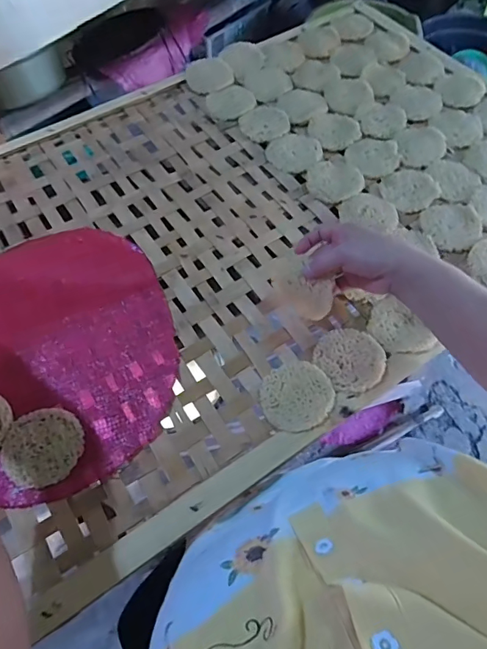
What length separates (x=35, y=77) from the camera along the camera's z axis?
147.6 centimetres

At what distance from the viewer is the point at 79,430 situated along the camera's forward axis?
0.46 meters

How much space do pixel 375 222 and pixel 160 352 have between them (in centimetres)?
32.9

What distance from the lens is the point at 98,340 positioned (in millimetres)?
508

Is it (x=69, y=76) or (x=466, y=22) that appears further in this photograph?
(x=466, y=22)

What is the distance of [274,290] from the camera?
1.778 ft

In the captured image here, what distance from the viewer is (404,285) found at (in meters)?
0.42

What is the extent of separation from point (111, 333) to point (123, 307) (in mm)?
37

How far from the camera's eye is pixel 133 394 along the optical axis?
0.48 m

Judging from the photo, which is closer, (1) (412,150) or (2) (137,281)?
(2) (137,281)

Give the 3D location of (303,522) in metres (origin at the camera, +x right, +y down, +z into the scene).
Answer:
(0.043, 0.140, 0.306)

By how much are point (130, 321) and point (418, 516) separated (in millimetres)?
374

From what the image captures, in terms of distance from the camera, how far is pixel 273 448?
17.89 inches

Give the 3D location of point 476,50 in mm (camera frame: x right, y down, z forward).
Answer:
(1094, -1286, 2027)

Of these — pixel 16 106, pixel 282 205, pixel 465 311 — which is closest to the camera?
pixel 465 311

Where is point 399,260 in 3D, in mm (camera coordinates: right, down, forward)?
(148, -61, 411)

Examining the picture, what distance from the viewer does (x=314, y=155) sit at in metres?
0.64

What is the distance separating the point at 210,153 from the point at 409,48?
16.66 inches

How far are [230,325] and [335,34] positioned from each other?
61.2 centimetres

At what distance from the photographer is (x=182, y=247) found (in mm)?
573

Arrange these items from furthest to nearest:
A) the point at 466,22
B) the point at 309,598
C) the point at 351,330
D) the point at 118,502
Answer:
the point at 466,22 > the point at 351,330 > the point at 118,502 > the point at 309,598

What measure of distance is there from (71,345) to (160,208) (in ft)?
0.75

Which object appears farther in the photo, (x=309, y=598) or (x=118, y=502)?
(x=118, y=502)
